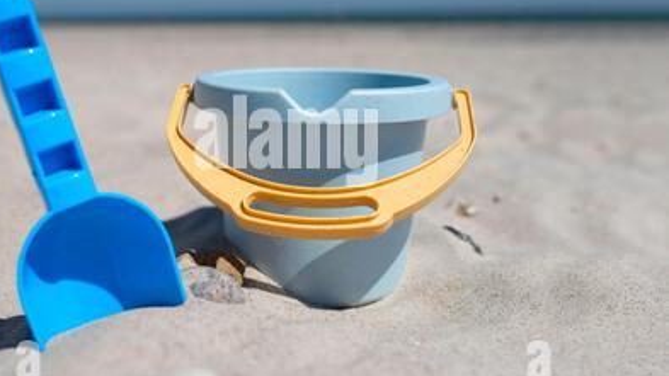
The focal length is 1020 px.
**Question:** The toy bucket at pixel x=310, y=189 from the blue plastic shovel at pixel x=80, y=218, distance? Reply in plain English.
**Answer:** Straight-line distance, the toy bucket at pixel x=310, y=189 to the blue plastic shovel at pixel x=80, y=218: 0.137 meters.

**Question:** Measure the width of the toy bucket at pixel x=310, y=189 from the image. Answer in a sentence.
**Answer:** In reality, the toy bucket at pixel x=310, y=189 is 0.176 meters wide.

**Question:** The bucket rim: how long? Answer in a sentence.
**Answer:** Judging from the image, the bucket rim is about 0.160 meters long.

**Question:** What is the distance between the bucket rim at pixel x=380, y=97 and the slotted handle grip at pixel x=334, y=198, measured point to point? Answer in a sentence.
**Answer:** The bucket rim at pixel x=380, y=97 and the slotted handle grip at pixel x=334, y=198 sit about 0.068 meters from each other.

